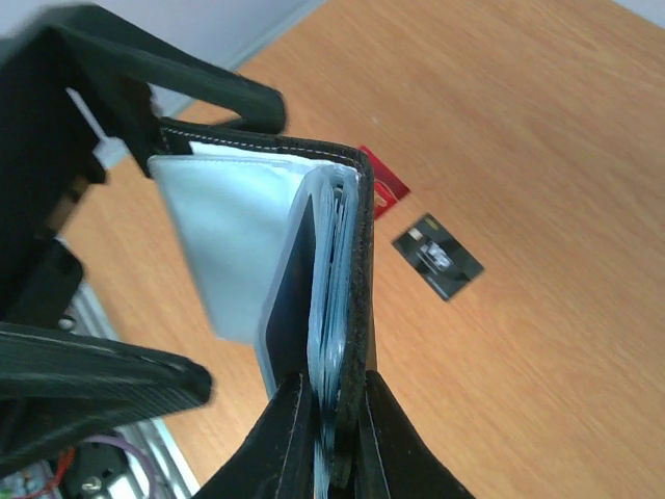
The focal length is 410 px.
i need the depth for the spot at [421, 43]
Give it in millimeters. ~515 mm
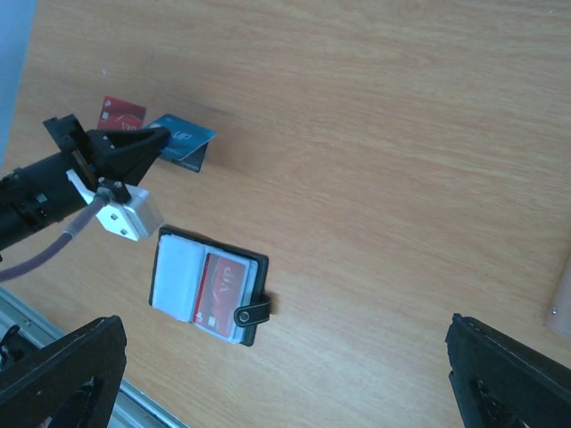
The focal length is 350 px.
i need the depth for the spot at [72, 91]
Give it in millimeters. ~531 mm
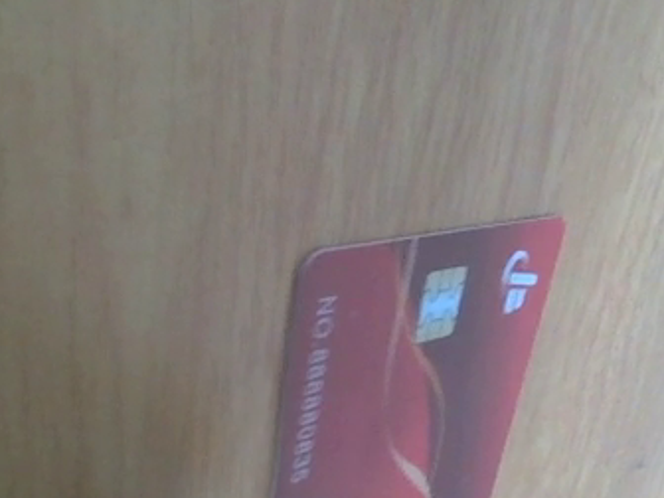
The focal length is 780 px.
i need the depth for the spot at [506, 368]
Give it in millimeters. ~130 mm
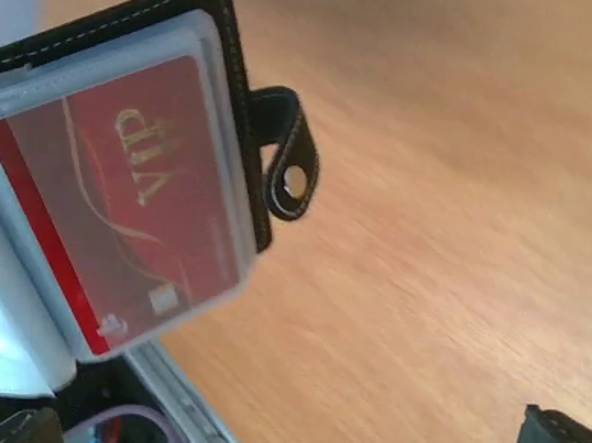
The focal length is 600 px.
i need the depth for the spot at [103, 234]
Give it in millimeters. ~152 mm
